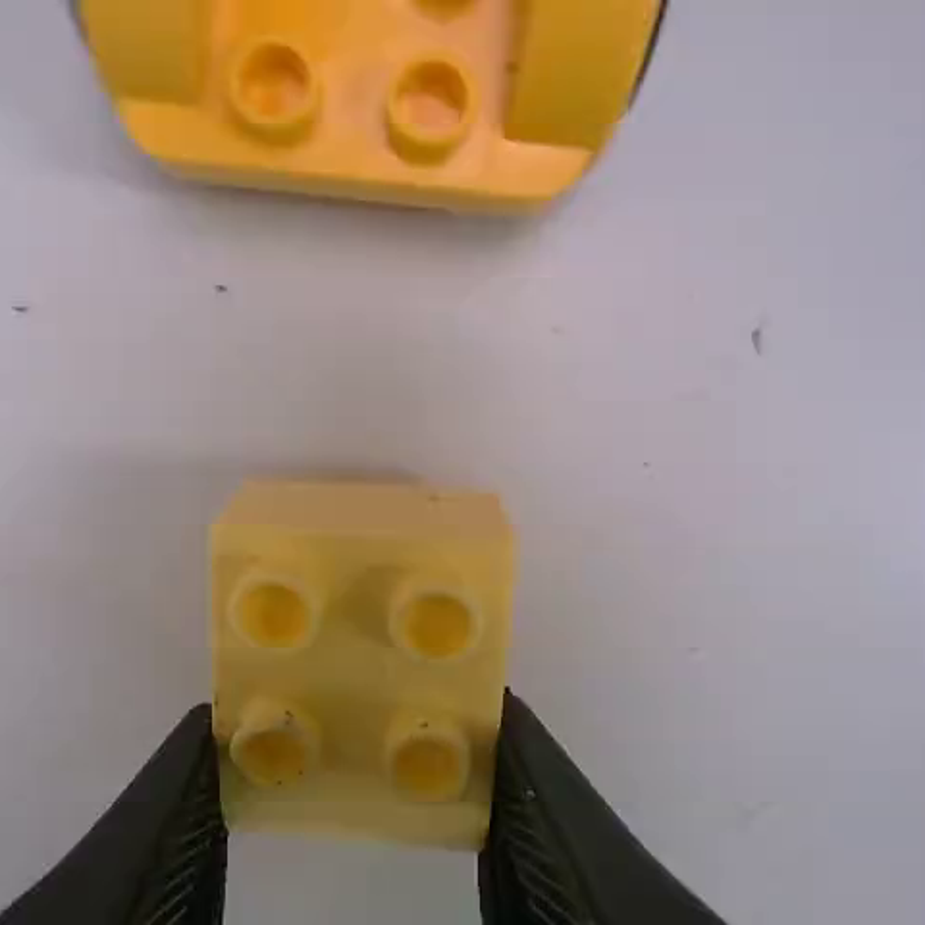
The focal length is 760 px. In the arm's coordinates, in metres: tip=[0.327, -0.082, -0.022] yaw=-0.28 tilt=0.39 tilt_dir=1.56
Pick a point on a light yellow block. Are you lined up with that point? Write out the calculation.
Light yellow block: pixel (365, 656)
Spot straight below the gripper: (355, 742)
Gap right in the picture ≈ 0.002 m
Gap up in the picture ≈ 0.015 m
Picture right, in the arm's axes = (cos(yaw), sin(yaw)) = (cos(-0.28), sin(-0.28)) = (0.961, -0.276)
Picture up, in the arm's axes = (-sin(yaw), cos(yaw)) = (0.276, 0.961)
Move = gap right * picture right + gap up * picture up = 0.002 * (0.961, -0.276) + 0.015 * (0.276, 0.961) = (0.006, 0.014) m
Target = tip + move = (0.327, -0.082) + (0.006, 0.014) = (0.333, -0.068) m
Distance to move = sqrt(0.006^2 + 0.014^2) = 0.015 m
Lined up (within 0.02 m)? 0.015 < 0.02, so yes
